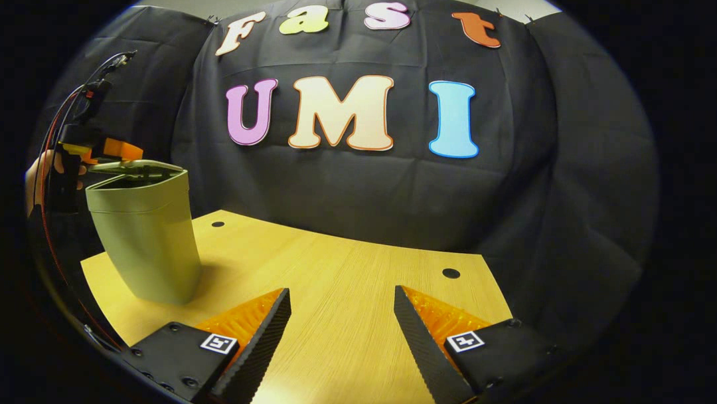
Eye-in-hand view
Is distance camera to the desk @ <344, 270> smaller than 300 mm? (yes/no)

No

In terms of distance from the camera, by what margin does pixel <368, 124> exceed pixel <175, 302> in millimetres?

387

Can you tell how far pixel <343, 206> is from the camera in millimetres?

730

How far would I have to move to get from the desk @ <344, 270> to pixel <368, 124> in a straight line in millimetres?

491

